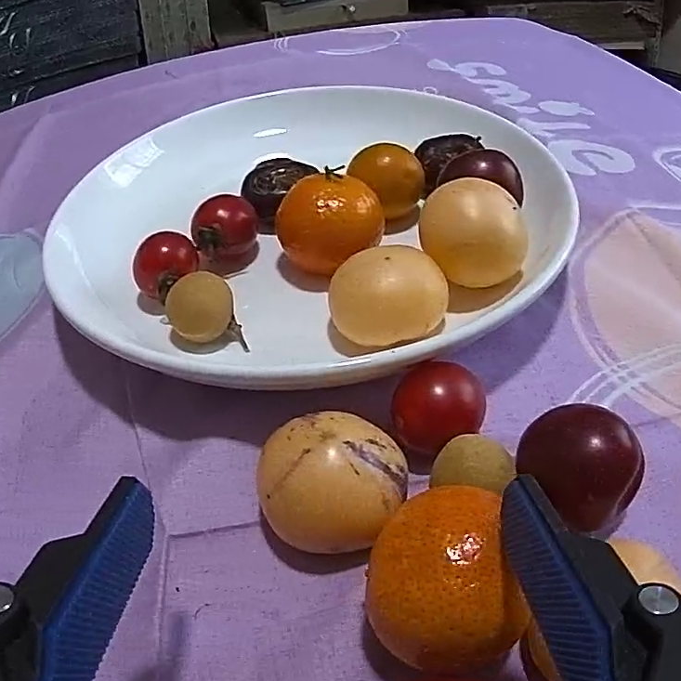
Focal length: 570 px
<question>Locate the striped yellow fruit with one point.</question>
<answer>332,492</answer>
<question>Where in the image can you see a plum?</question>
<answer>582,464</answer>
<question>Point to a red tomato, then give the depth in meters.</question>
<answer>438,409, 0.18 meters</answer>
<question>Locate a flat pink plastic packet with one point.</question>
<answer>No flat pink plastic packet in view, so I can't say.</answer>
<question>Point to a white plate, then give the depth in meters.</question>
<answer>160,167, 0.32 meters</answer>
